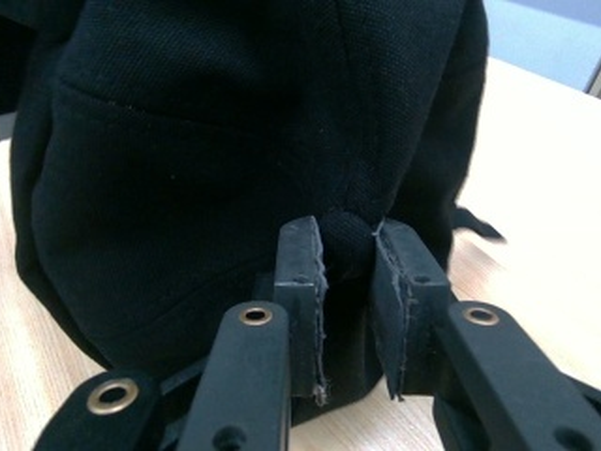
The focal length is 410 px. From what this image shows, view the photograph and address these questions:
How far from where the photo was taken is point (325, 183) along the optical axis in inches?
4.03

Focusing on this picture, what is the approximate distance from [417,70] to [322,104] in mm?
22

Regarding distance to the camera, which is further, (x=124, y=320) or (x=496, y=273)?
(x=496, y=273)

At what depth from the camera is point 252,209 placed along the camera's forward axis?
11.4 cm

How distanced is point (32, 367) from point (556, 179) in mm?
386

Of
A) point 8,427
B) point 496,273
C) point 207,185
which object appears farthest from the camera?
point 496,273

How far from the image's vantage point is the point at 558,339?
22.5 centimetres

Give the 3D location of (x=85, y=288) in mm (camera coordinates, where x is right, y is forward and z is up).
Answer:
(-63, 120, -18)

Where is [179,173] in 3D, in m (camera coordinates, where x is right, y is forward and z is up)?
(-0.029, 0.099, 0.013)

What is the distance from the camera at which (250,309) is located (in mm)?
70

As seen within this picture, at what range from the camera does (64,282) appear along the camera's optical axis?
0.122 meters

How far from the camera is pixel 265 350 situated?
0.061m

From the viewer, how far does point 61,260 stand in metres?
0.119

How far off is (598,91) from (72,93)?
1.517m

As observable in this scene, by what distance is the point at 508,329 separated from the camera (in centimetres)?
6.5

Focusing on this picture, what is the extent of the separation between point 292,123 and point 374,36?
0.028 metres

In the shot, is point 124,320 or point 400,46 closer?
point 400,46

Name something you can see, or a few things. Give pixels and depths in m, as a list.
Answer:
- cap [220,141]: 0.097 m
